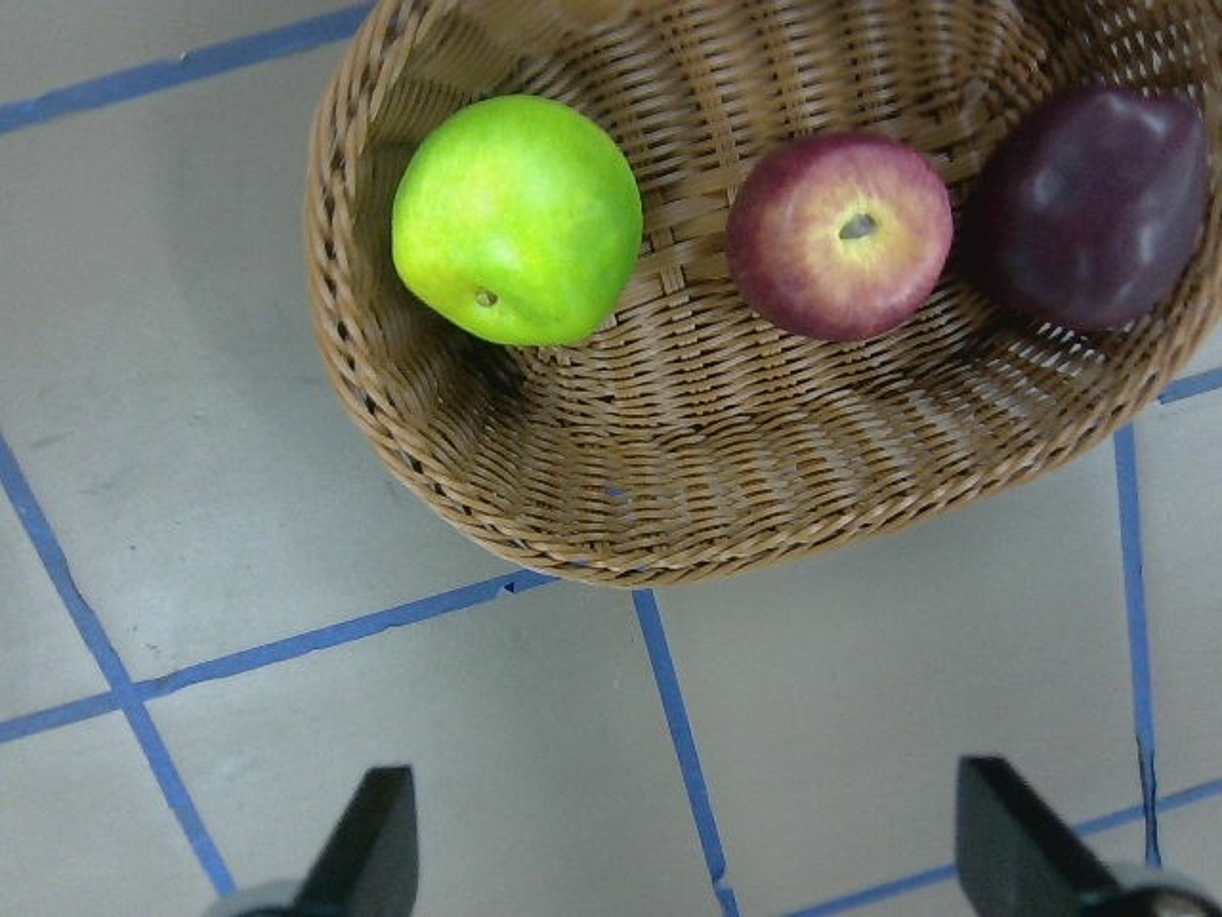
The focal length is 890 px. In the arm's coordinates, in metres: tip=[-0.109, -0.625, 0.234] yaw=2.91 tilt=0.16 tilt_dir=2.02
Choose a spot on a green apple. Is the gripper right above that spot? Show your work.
Green apple: at (516, 218)
Spot straight below the gripper: (593, 490)
Gap right in the picture: about -0.024 m
Gap up in the picture: about 0.102 m
Picture right, in the arm's axes = (cos(yaw), sin(yaw)) = (cos(2.91), sin(2.91)) = (-0.973, 0.230)
Picture up, in the arm's axes = (-sin(yaw), cos(yaw)) = (-0.230, -0.973)
Move = gap right * picture right + gap up * picture up = -0.024 * (-0.973, 0.230) + 0.102 * (-0.230, -0.973) = (0.000, -0.105) m
Target = tip + move = (-0.109, -0.625) + (0.000, -0.105) = (-0.109, -0.730) m
Distance to move = sqrt(0.000^2 + (-0.105)^2) = 0.105 m
Lined up (within 0.02 m)? 0.105 >= 0.02, so no
